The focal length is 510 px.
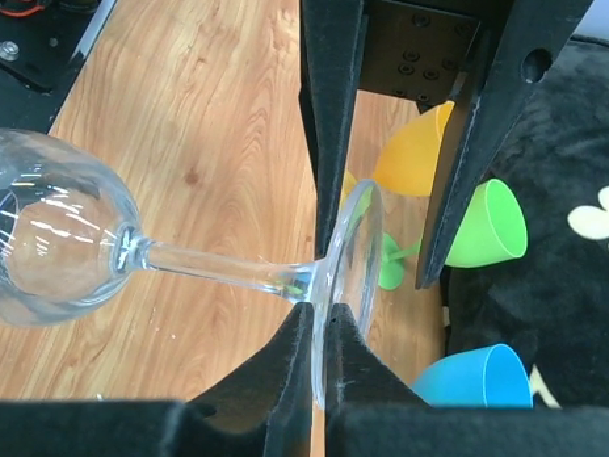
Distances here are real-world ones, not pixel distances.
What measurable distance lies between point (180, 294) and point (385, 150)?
0.248 meters

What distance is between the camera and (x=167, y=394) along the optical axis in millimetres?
392

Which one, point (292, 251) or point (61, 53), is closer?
point (61, 53)

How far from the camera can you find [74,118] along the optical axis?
41.2 centimetres

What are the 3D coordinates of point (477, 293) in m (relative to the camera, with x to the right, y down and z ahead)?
(0.203, 0.076, 0.581)

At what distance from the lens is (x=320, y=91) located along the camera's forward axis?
0.157 m

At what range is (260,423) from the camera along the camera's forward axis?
63 millimetres

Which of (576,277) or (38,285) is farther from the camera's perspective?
(576,277)

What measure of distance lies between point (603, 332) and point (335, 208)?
449mm

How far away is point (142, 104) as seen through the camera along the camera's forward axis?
45.8cm

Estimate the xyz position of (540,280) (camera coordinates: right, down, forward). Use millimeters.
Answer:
(255, 56, 531)

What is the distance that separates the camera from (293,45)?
62.8cm

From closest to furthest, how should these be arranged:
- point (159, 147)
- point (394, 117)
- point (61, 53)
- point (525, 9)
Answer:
point (525, 9), point (61, 53), point (159, 147), point (394, 117)

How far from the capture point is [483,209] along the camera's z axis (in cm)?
48.3

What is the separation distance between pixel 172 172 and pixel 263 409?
40.5cm

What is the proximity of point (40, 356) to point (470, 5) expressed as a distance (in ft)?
1.082

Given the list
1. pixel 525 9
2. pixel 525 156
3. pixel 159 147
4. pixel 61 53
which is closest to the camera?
pixel 525 9

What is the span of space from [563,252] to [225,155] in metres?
0.371

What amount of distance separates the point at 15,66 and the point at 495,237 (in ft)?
1.378

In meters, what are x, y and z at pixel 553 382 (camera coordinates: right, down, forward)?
(0.253, 0.157, 0.492)

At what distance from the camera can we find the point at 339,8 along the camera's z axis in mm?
144

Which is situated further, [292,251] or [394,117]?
[394,117]

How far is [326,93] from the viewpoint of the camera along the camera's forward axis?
157 mm
